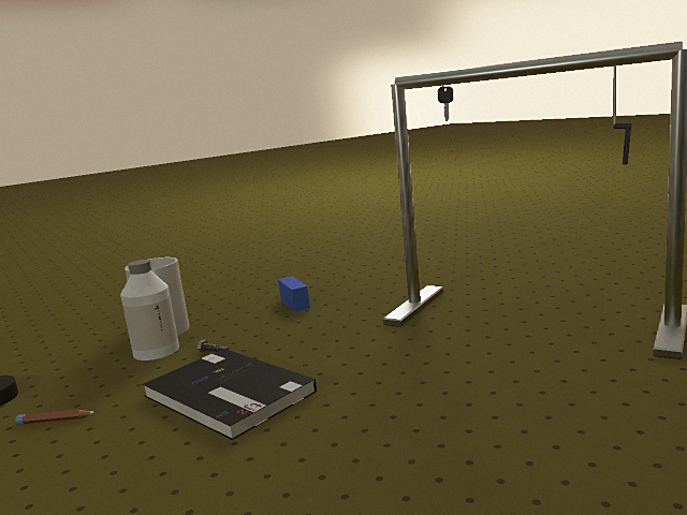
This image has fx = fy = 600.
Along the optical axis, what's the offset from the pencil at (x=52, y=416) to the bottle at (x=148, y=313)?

13.9 cm

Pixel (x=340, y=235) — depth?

152.5 cm

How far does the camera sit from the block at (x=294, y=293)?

97.9 cm

